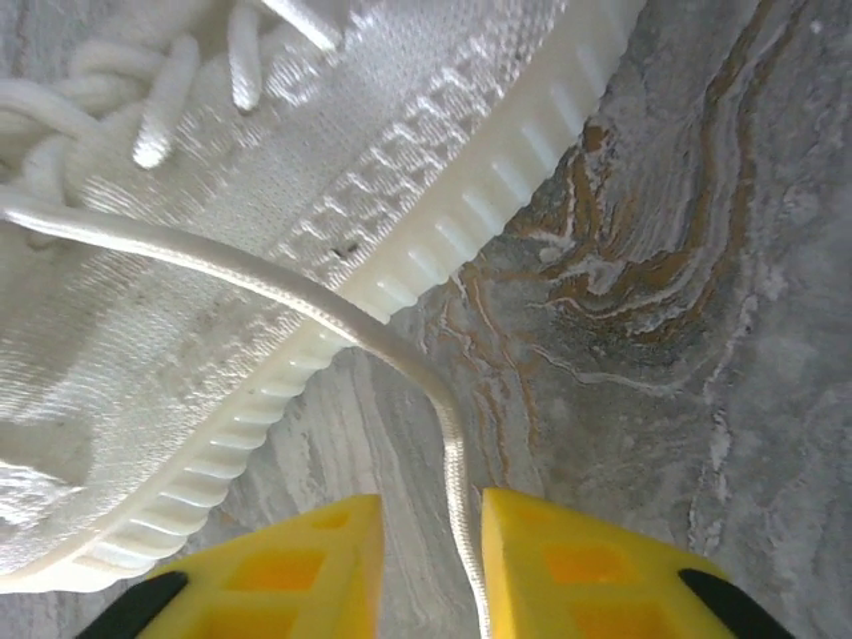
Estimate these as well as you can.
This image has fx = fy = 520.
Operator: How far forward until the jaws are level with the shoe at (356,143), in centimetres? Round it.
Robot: About 3 centimetres
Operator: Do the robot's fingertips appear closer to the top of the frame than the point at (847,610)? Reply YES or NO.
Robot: YES
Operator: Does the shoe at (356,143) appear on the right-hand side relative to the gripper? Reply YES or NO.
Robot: NO
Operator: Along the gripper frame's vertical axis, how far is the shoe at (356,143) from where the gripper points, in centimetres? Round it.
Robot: 6 centimetres up
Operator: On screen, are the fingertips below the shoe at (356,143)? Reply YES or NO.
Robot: YES
